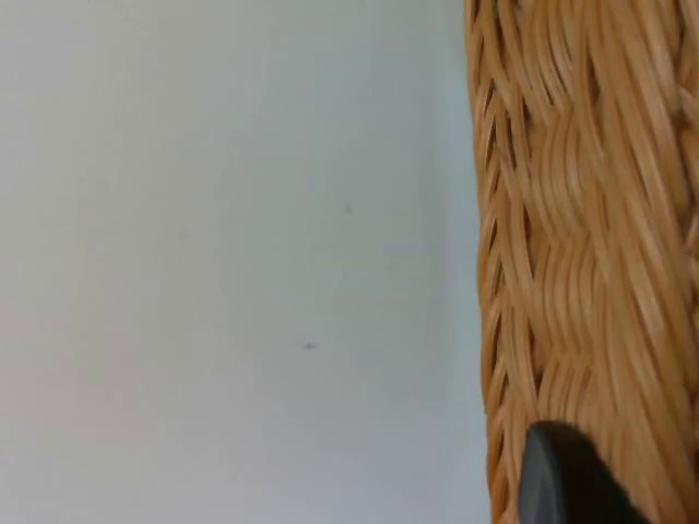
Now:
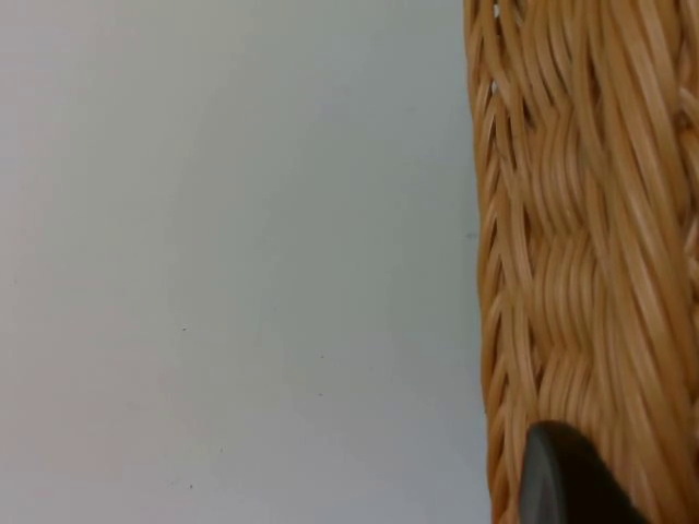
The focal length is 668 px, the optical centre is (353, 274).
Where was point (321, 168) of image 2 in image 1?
[158, 285]
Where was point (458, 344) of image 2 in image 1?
[315, 460]
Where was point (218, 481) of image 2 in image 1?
out of view
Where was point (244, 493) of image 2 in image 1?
out of view
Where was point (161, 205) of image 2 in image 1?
out of view
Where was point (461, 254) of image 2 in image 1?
[322, 361]
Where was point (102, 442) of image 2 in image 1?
out of view
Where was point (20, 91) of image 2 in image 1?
out of view
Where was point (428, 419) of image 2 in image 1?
out of view
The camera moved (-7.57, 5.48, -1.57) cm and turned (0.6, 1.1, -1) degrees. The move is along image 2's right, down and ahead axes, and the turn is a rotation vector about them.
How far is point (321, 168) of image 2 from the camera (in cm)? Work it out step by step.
Same point in image 1: (158, 285)
Lens distortion: small
With the camera's turn undone = (158, 285) rotated by (-0.6, -1.1, 1) degrees = (144, 289)
Shift in x = 144 − 321 = -177 px
Pixels from centre = 144 − 353 = -209 px
Depth = (focal length × move right − pixels from centre × move ahead) / shift = (668 × (-7.57) − (-209) × (-1.57)) / (-177) = (-5056.76 − 328.13) / (-177) = -5384.89 / (-177) = 30.4 cm
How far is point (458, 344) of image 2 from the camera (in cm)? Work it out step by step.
Same point in image 1: (315, 460)
Lens distortion: small
With the camera's turn undone = (315, 460) rotated by (-0.6, -1.1, 1) degrees = (299, 467)
Shift in x = 299 − 458 = -159 px
Pixels from centre = 299 − 353 = -54 px
Depth = (focal length × move right − pixels from centre × move ahead) / shift = (668 × (-7.57) − (-54) × (-1.57)) / (-159) = (-5056.76 − 84.78) / (-159) = -5141.54 / (-159) = 32.3 cm
